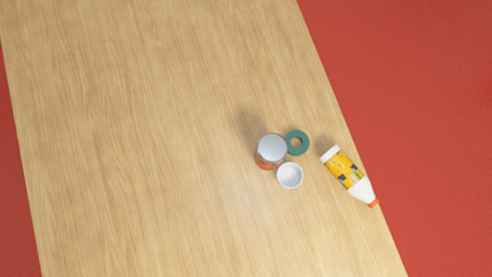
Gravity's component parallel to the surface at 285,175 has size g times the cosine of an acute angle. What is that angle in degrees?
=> 90 deg
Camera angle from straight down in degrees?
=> 16 deg
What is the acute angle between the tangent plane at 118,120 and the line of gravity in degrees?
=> 90 deg
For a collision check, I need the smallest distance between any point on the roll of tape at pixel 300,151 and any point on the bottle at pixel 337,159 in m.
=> 0.038 m
